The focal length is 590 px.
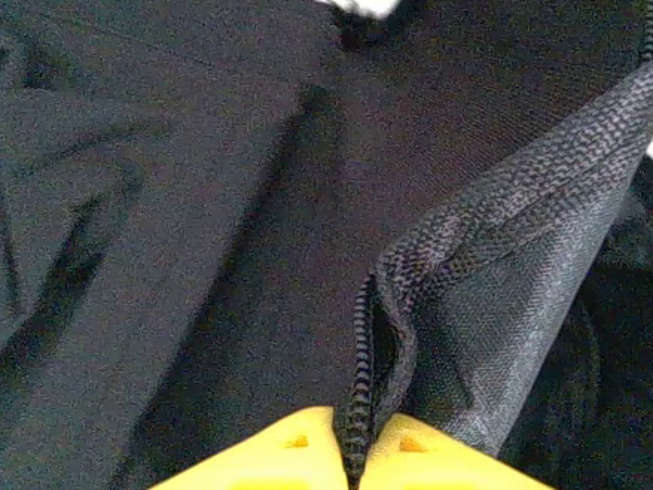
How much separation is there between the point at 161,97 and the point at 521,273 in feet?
0.94

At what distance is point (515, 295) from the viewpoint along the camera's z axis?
99 millimetres

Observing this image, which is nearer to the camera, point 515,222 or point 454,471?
point 454,471

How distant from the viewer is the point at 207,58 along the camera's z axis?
0.35 metres

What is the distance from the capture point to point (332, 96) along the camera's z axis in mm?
348

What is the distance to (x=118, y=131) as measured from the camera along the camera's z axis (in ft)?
1.06

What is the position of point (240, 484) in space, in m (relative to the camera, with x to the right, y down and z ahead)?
(-0.011, 0.029, 0.072)

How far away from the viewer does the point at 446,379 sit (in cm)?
10.2

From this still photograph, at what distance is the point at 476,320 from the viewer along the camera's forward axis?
0.327ft

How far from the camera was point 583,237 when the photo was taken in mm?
98

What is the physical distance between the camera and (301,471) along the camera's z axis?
0.07 metres

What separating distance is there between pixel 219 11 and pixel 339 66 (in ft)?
0.28

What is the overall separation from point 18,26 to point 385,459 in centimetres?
36.2

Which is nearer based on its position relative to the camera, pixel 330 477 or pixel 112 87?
pixel 330 477

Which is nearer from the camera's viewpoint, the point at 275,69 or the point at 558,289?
the point at 558,289

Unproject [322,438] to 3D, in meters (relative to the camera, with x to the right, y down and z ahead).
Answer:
(-0.001, 0.027, 0.083)

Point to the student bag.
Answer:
(107, 169)
